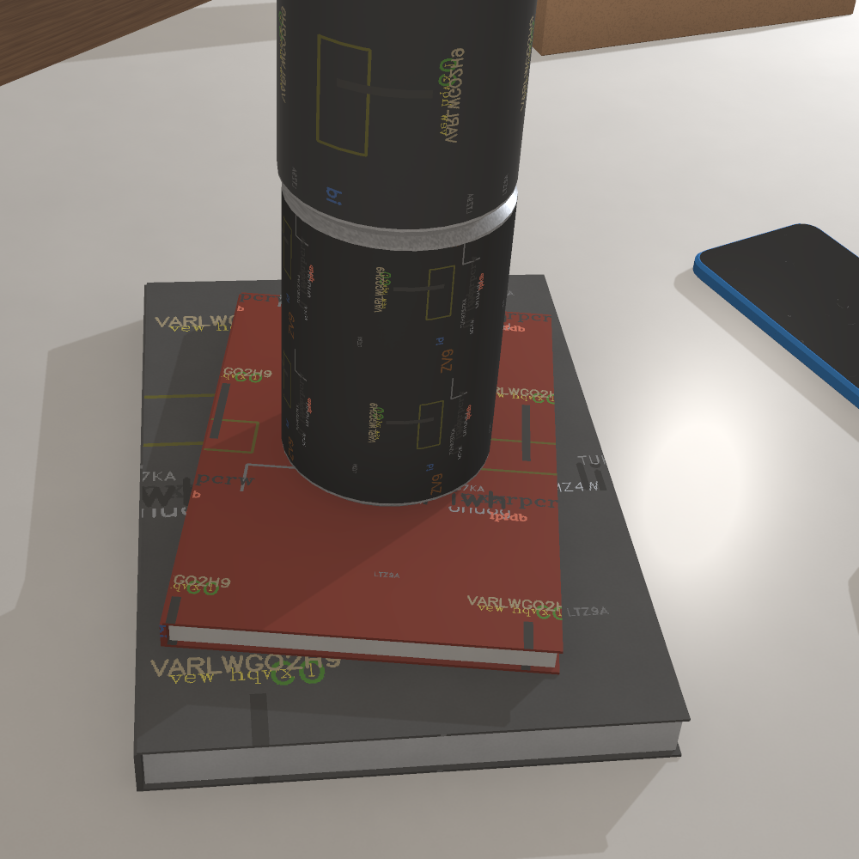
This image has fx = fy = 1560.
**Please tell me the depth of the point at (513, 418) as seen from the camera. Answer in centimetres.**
57.2

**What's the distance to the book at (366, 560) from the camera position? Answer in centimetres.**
51.0

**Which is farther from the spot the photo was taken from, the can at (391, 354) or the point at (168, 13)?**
point at (168, 13)

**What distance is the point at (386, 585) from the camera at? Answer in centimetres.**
50.1

